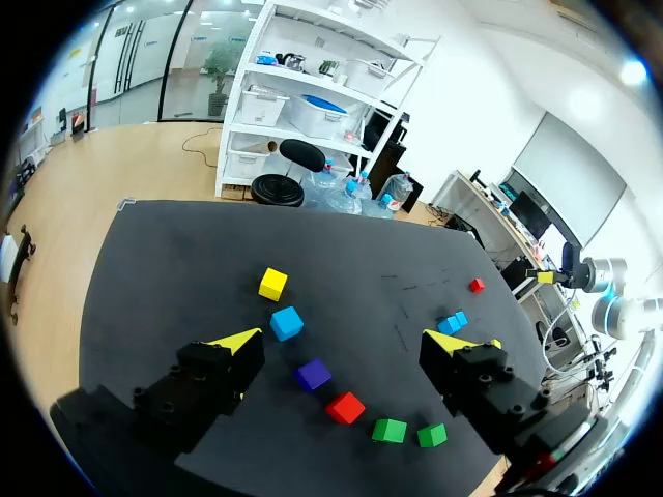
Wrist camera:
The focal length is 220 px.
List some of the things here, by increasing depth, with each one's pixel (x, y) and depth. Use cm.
green cube: [388, 430], 19.6 cm
red cube: [346, 407], 20.3 cm
purple cube: [314, 374], 21.8 cm
blue cube: [285, 323], 24.6 cm
yellow cube: [272, 282], 27.7 cm
blue cube: [449, 326], 36.6 cm
red cube: [477, 286], 52.2 cm
white metal shelf: [282, 72], 90.1 cm
white plastic storage bin: [261, 106], 101.9 cm
white plastic storage bin: [370, 80], 109.0 cm
white plastic storage bin: [315, 117], 115.3 cm
white metal shelf: [283, 128], 120.6 cm
white plastic storage bin: [240, 165], 126.4 cm
clear plastic water bottle: [344, 201], 127.3 cm
clear plastic water bottle: [372, 208], 144.7 cm
clear plastic water bottle: [399, 186], 196.8 cm

